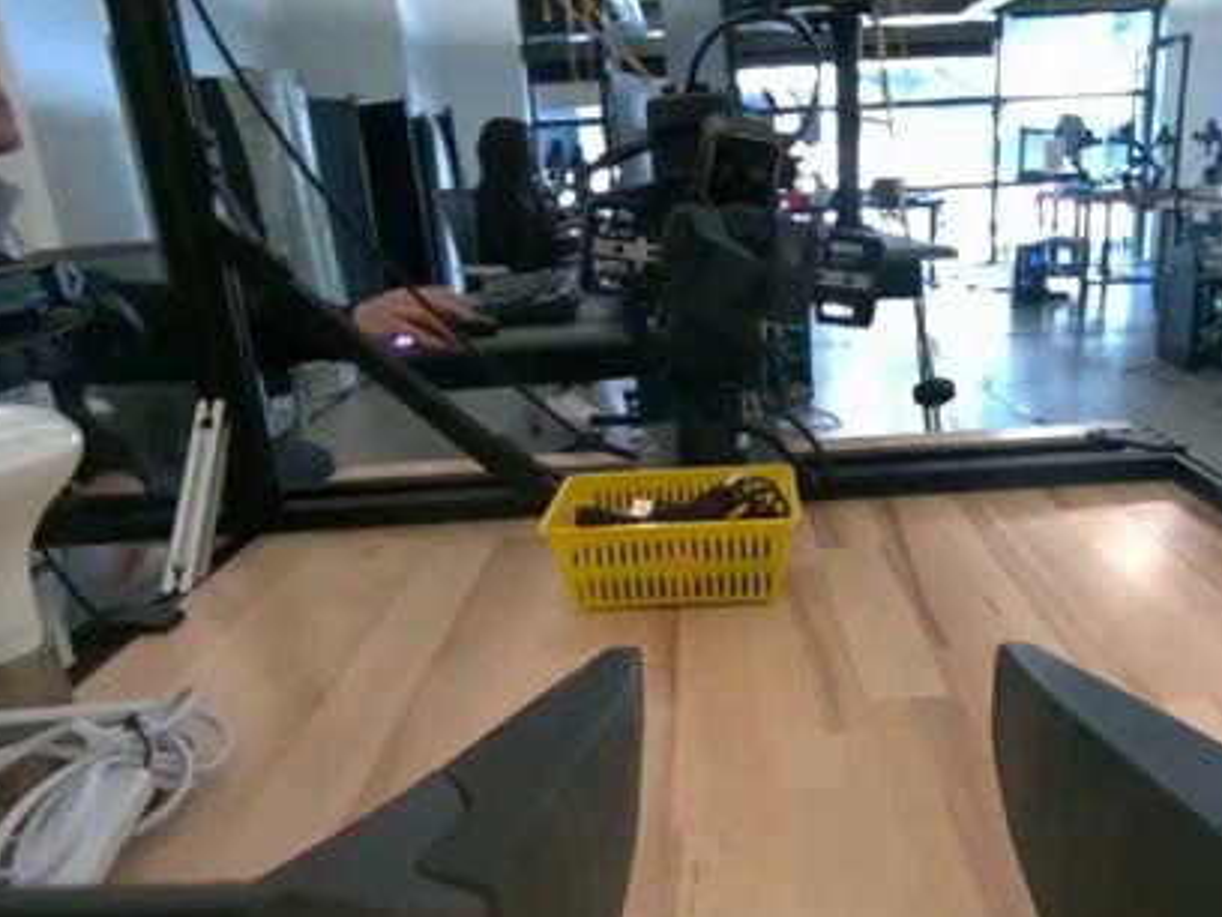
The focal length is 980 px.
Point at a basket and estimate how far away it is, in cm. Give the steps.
Location: (633, 567)
Endpoints: (550, 544), (792, 531)
Size in the image = sqrt((792 - 550)^2 + (544 - 531)^2) = 242 px
Actual size ≈ 14.1 cm
Distance = focal length * actual size / size in the image = 980 * 14.1 / 242 = 57.1 cm
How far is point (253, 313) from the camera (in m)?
0.775
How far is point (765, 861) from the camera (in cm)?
37.0
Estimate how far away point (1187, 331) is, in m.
4.885
